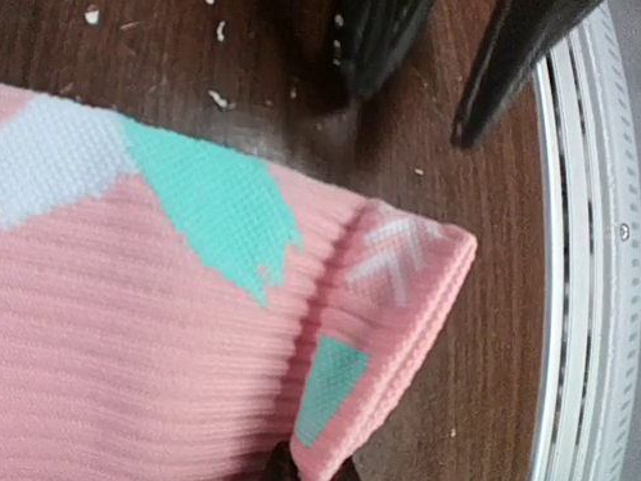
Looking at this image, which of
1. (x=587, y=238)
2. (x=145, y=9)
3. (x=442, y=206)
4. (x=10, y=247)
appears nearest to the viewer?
(x=10, y=247)

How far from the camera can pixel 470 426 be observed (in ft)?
0.441

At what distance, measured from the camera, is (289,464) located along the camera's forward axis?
0.263 feet

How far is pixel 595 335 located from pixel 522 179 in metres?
0.100

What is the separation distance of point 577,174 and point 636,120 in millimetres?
121

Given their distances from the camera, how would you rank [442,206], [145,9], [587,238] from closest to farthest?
[145,9], [442,206], [587,238]

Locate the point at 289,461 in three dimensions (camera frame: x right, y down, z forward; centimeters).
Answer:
(-0.6, 4.6, 8.2)

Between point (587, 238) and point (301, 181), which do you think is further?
point (587, 238)

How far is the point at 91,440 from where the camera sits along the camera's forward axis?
67mm

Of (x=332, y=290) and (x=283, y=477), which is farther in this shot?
(x=332, y=290)

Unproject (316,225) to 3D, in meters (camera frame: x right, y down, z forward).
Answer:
(-0.001, -0.003, 0.095)

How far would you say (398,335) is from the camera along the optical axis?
86mm

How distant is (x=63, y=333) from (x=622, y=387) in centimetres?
27.9

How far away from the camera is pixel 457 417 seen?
0.131 m

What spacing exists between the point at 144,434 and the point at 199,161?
5.5 centimetres

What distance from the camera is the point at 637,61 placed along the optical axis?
259 millimetres

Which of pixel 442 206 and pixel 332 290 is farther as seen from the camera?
pixel 442 206

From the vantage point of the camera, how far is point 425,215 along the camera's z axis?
4.86 inches

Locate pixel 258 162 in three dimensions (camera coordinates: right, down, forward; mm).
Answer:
(-13, -16, 89)

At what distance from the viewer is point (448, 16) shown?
13.6 centimetres

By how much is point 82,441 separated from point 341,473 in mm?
50

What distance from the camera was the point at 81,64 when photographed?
7.6 centimetres
